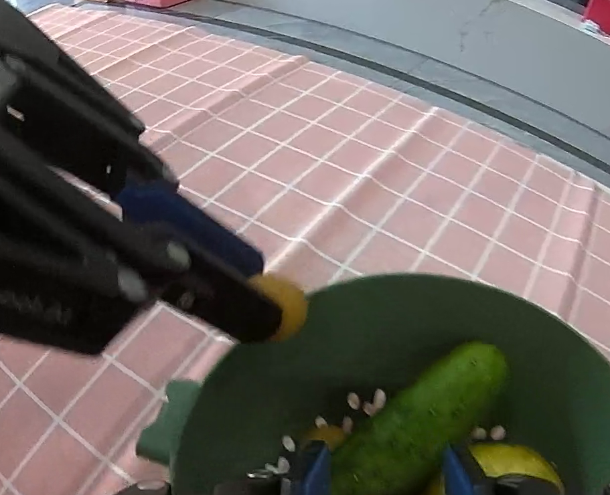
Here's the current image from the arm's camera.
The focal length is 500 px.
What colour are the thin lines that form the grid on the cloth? White
depth of pixel (x=61, y=293)
(in inches) 3.3
Tell me how far into the scene pixel (x=254, y=374) sits, measured from the camera. (in inches) 7.6
What's the z-distance of the long green cucumber at (x=410, y=439) from the camera (inches)? 7.2
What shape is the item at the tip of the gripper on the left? It looks round, like a small ball.
Can you tell how far pixel (x=586, y=115) is from the camera (inches)? 55.0
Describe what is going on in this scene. A dark robotic gripper reaches in from the left with a small round orange-yellow item at its tip, next to the rim of a bowl. The bowl holds a cucumber, a yellow item and some small pale pieces. It all rests on a cloth with a grid pattern.
